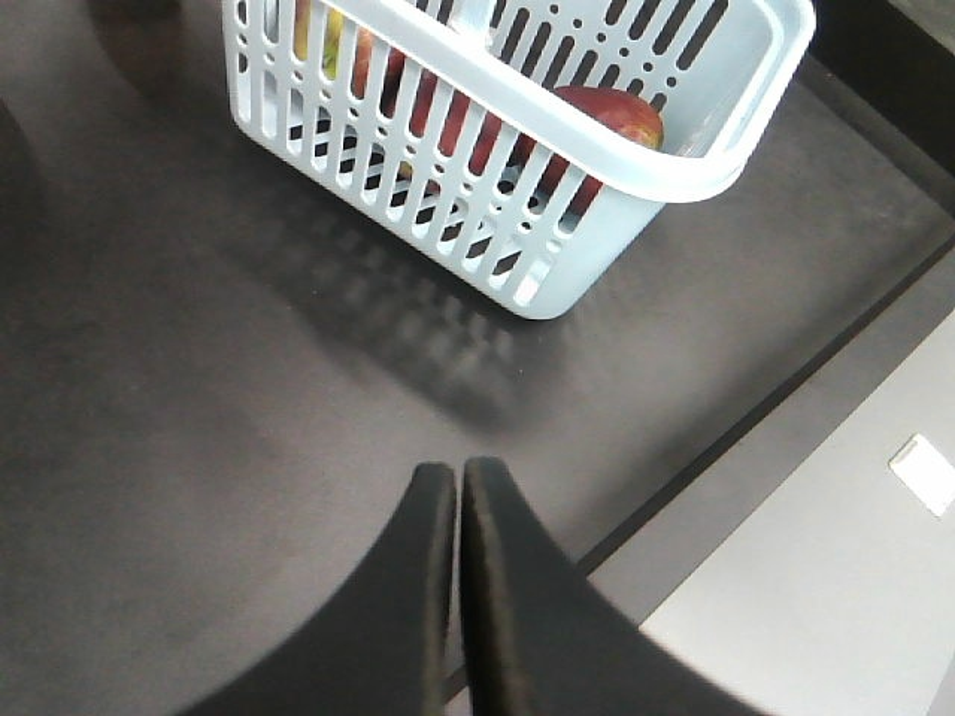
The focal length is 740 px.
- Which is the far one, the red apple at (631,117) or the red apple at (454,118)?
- The red apple at (631,117).
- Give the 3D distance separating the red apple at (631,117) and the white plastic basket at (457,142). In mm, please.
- 135 mm.
